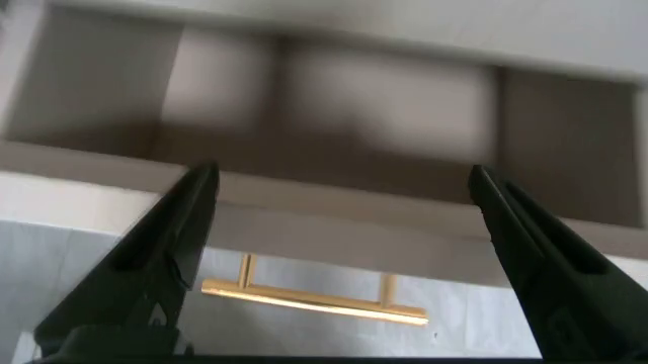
pixel (272, 332) distance from lens (cm)	58.5
pixel (489, 307) distance from lens (cm)	58.9
pixel (182, 280) distance from lens (cm)	9.8
pixel (35, 112) distance from lens (cm)	19.4
